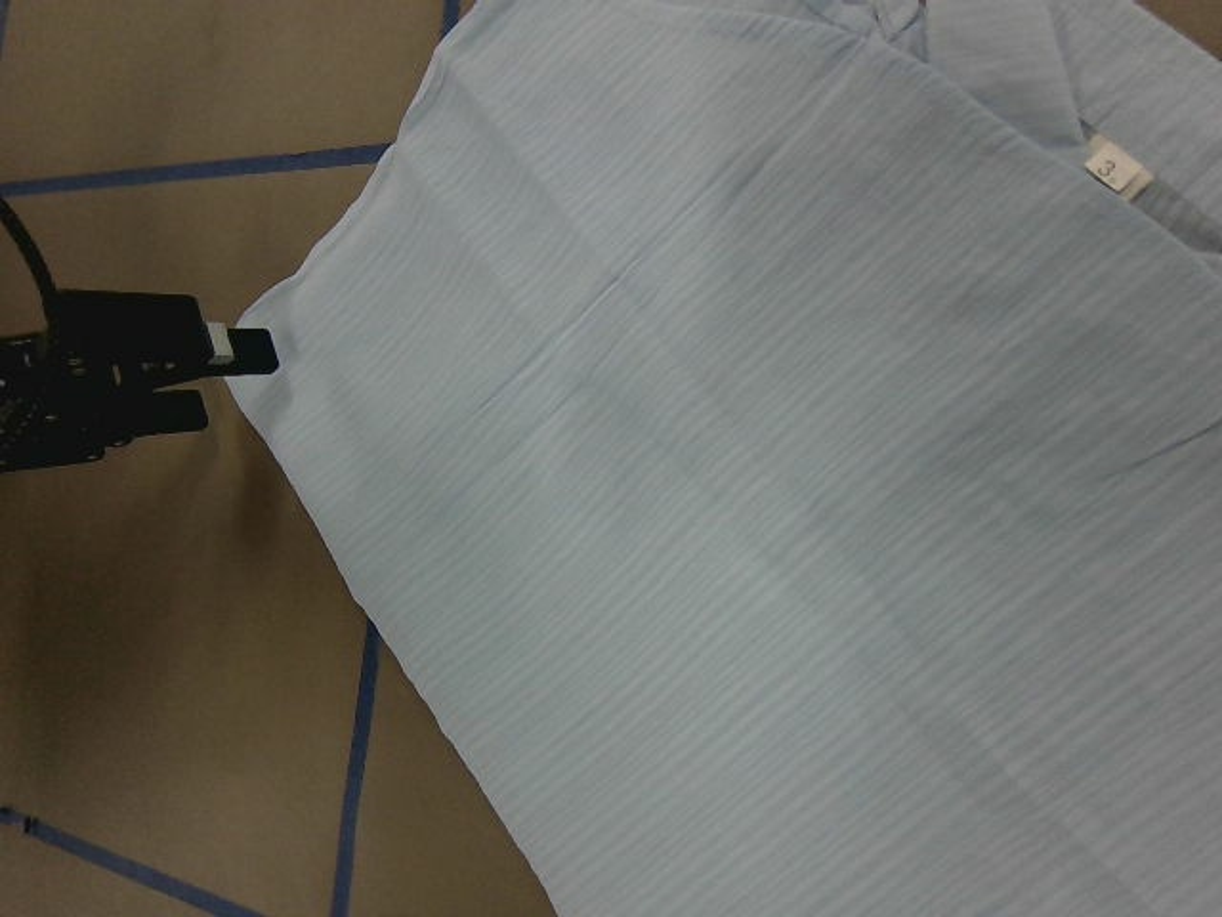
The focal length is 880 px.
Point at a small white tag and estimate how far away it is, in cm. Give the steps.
Location: (1110, 163)
Edges: (1093, 151), (1143, 189)
Size in pixels = sqrt((1143 - 1093)**2 + (189 - 151)**2) = 63 px
True size ~ 2.1 cm
Distance from the camera = focal length * true size / size in pixels = 880 * 2.1 / 63 = 29.3 cm
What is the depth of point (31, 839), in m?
0.509
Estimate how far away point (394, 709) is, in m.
0.412
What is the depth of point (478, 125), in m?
0.426
